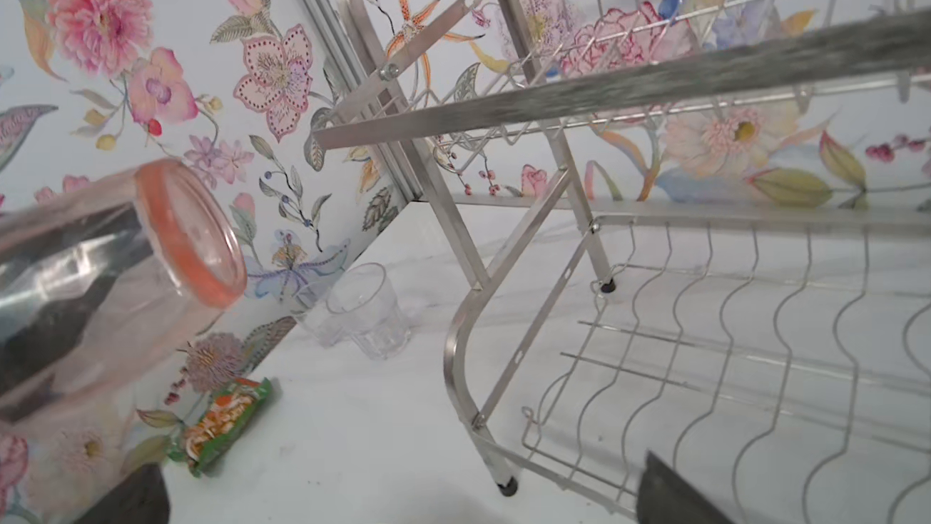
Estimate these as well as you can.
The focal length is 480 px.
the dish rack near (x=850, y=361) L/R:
right
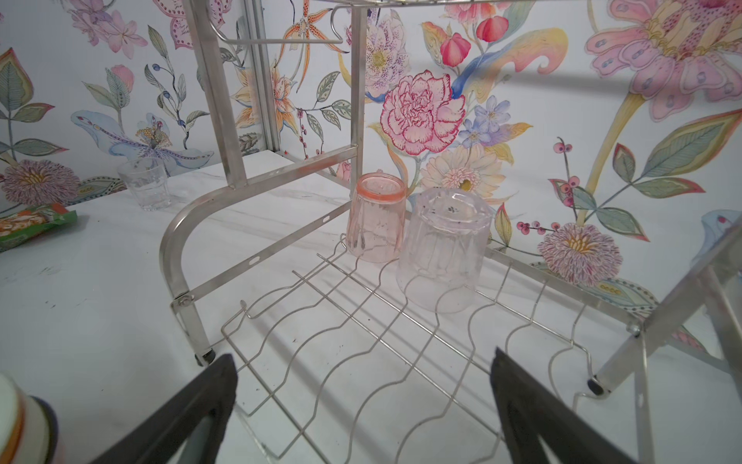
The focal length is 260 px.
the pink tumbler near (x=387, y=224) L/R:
right
